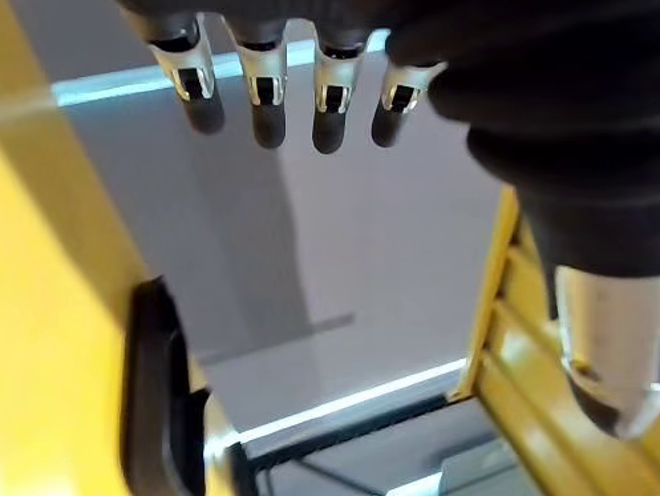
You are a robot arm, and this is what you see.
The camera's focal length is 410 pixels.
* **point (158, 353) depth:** 17.0 inches
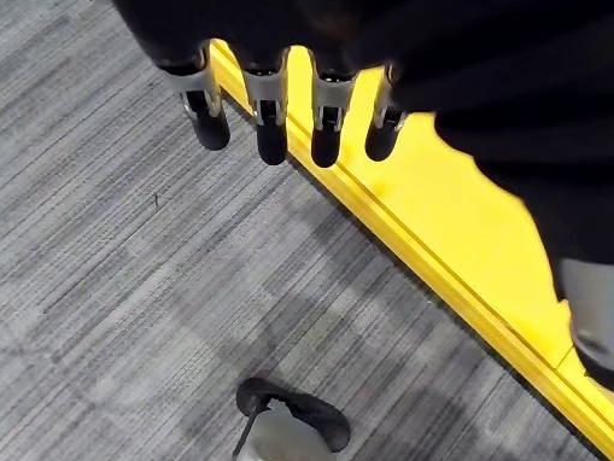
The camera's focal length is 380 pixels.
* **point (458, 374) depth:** 22.9 inches
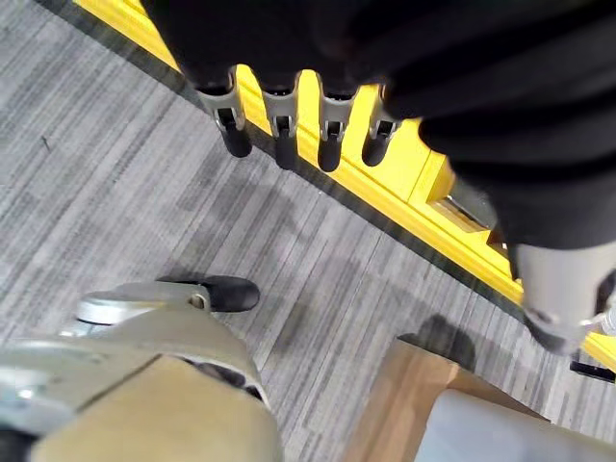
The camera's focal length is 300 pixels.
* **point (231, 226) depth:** 22.8 inches
